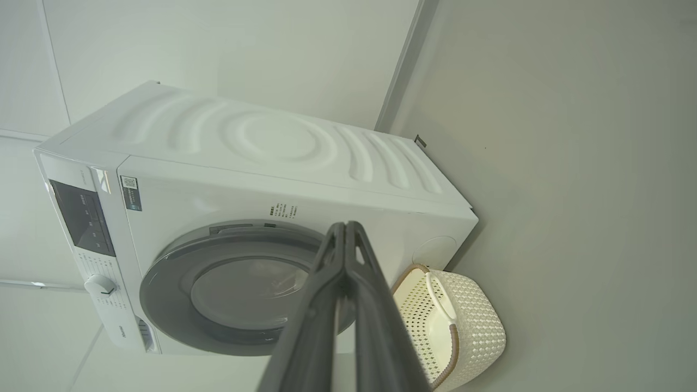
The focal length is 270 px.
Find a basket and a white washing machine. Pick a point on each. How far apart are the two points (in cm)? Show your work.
Basket: at (456, 331), depth ≈ 45.4 cm
White washing machine: at (204, 185), depth ≈ 41.6 cm
Difference in the image plane ≈ 47.4 cm
Depth difference = 45.4 - 41.6 = 3.8 cm
Straight-line distance = √(difference in the image plane² + depth difference²) = √(47.4² + 3.8²) = 47.6 cm
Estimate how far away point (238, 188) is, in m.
0.430
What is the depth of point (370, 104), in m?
1.040
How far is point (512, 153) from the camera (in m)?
0.555
